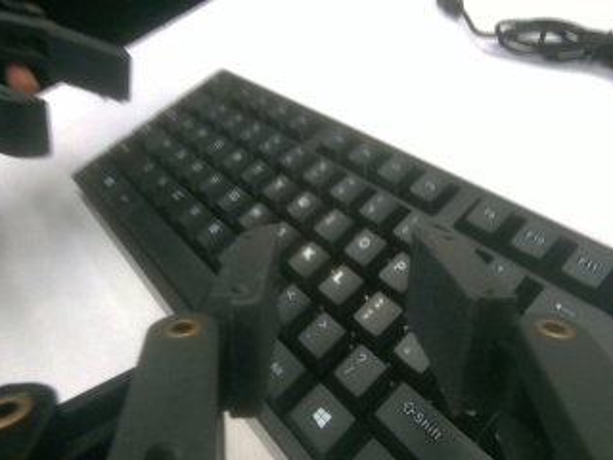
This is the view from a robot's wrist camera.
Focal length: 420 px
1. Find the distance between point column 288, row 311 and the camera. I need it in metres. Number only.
0.160
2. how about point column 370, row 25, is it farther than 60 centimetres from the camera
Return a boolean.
false
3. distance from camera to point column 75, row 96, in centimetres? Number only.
36.8
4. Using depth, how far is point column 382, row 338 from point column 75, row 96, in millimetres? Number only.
357
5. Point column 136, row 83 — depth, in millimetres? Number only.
357
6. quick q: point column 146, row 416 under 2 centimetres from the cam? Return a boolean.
false
